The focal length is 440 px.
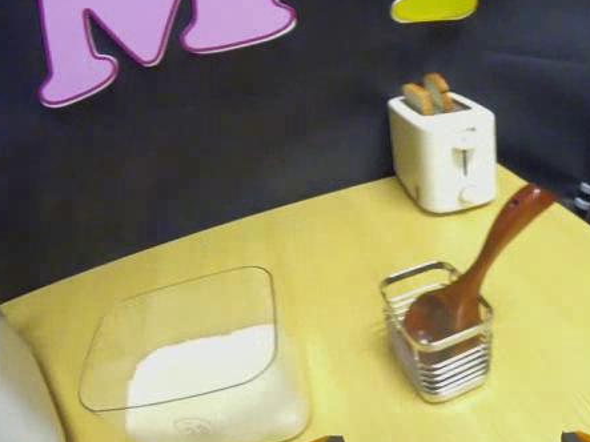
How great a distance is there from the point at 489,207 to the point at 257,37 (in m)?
0.462

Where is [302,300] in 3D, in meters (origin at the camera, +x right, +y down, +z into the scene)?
(0.008, 0.113, 0.540)

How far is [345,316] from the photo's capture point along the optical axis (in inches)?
19.45

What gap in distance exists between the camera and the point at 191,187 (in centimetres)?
70.1

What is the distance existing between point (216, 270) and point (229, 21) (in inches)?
15.90

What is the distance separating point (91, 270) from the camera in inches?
29.56

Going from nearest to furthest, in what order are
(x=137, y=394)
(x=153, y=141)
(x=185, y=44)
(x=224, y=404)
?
(x=224, y=404) → (x=137, y=394) → (x=185, y=44) → (x=153, y=141)

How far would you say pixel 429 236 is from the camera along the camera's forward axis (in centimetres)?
59.8

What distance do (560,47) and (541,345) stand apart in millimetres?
617

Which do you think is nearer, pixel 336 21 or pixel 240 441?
pixel 240 441

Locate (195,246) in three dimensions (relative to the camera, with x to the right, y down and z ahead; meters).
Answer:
(-0.174, 0.046, 0.725)

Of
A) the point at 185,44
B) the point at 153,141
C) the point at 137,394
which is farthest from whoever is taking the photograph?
the point at 153,141

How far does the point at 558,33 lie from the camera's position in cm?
60.3

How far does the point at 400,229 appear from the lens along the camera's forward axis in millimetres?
630

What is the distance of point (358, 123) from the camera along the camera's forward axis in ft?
2.319

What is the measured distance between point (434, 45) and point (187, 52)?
0.397 meters

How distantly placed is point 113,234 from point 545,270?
0.688 meters

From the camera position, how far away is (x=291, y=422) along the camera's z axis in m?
0.349

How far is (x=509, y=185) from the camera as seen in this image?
2.199ft

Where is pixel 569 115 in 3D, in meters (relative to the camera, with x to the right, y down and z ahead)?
(0.511, -0.255, 0.687)

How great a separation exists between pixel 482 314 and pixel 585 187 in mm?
667
